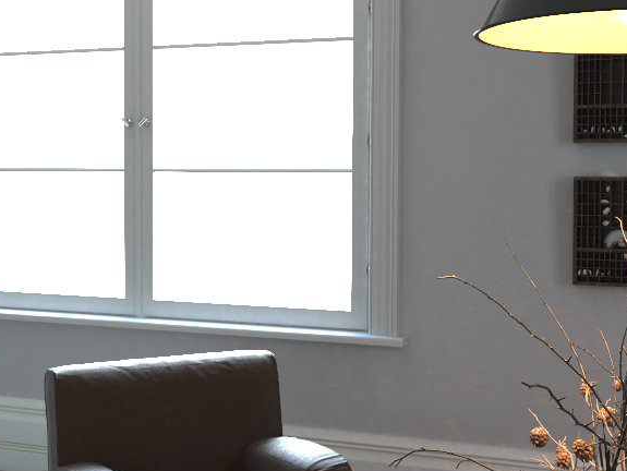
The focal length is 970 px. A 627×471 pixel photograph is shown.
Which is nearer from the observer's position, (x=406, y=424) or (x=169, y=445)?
(x=169, y=445)

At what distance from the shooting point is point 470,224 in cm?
386

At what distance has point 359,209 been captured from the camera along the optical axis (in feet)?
13.4

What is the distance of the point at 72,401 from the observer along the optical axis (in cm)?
318

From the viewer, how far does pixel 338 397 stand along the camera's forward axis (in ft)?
13.5

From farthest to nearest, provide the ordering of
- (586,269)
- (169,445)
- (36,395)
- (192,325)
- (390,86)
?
(36,395)
(192,325)
(390,86)
(586,269)
(169,445)

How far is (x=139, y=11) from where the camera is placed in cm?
443

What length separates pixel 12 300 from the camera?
189 inches

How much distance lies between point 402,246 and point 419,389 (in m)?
0.59

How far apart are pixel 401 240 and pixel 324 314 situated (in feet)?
1.61

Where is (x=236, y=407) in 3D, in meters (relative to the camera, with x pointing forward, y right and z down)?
(3.40, -0.27, 0.60)

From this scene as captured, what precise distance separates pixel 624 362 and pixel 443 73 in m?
1.34

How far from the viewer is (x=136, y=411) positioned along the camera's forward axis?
325 cm

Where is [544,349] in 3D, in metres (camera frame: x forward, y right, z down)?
(3.78, 0.91, 0.45)

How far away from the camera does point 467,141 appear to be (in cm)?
385

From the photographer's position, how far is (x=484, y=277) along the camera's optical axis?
385cm

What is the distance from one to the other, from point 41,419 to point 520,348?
2.33 m

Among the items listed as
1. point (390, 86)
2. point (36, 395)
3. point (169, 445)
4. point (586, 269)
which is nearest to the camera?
point (169, 445)

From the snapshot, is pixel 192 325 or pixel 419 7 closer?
pixel 419 7

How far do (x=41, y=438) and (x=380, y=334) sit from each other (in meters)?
1.78

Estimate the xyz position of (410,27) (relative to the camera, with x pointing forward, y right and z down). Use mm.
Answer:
(3913, 396, -846)

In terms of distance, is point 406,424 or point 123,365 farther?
point 406,424

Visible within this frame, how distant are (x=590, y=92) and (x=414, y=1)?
0.80m
